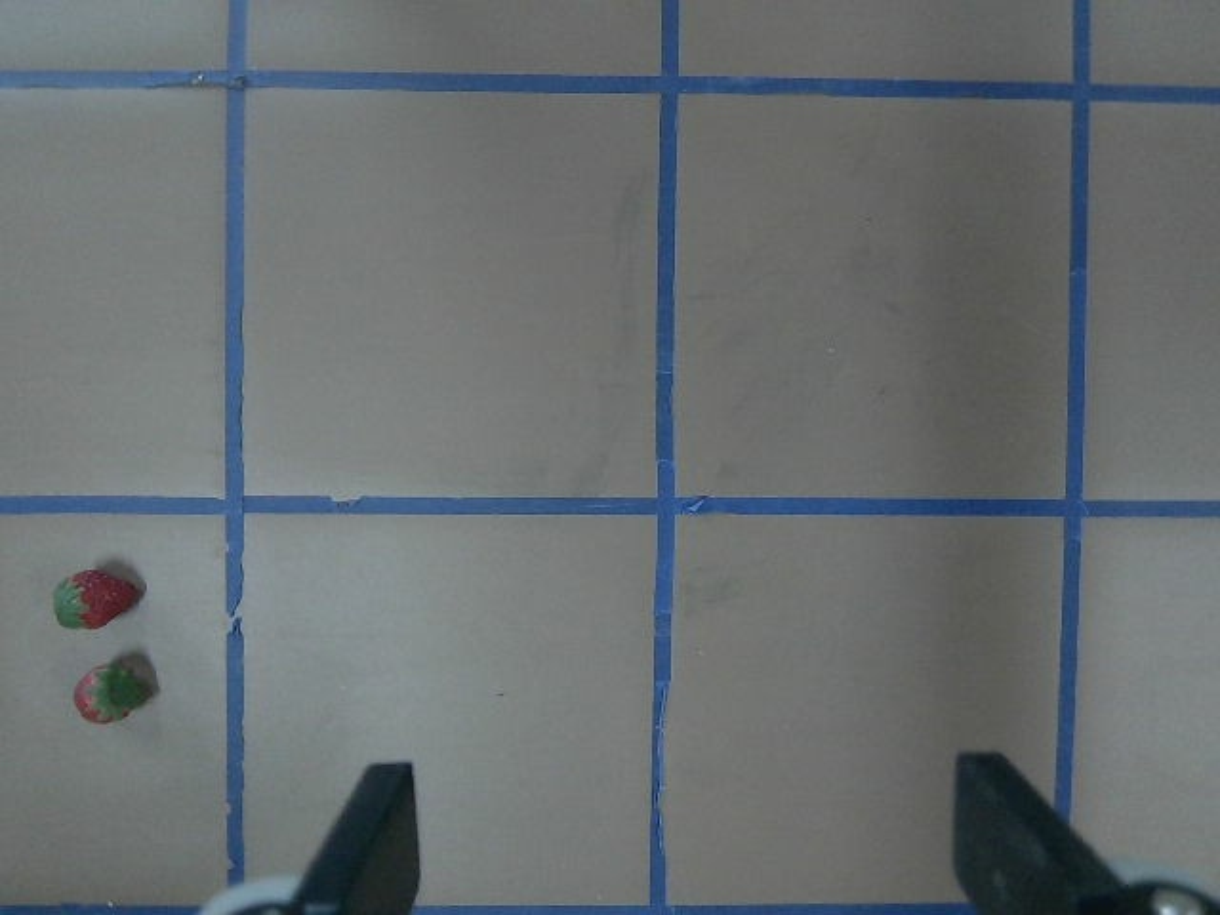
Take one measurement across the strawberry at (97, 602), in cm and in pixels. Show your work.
Physical span ≈ 3.1 cm
Opposite edges: (97, 570), (97, 628)
Apparent span = 628 − 570 = 58 px
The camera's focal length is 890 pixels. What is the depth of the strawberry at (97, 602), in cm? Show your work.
Depth = focal length × physical span / apparent span = 890 × 3.1 / 58 = 47.6 cm
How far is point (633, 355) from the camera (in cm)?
49.9
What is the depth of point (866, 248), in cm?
49.9
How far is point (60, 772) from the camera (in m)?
0.503
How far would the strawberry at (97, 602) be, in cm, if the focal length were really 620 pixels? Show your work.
Depth = focal length × physical span / apparent span = 620 × 3.1 / 58 = 33.1 cm
